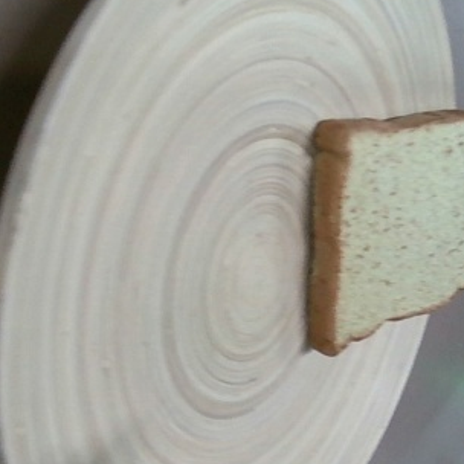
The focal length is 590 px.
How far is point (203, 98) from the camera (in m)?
0.201
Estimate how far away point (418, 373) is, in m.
0.531
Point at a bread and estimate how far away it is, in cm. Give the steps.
Position in the image: (412, 188)
Edge pixels: (407, 316), (415, 115)
Span in the image = sqrt((415 - 407)**2 + (316 - 115)**2) = 201 px
Actual span ~ 10.7 cm
Distance from the camera = focal length * actual span / span in the image = 590 * 10.7 / 201 = 31.4 cm
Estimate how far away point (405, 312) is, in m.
0.325
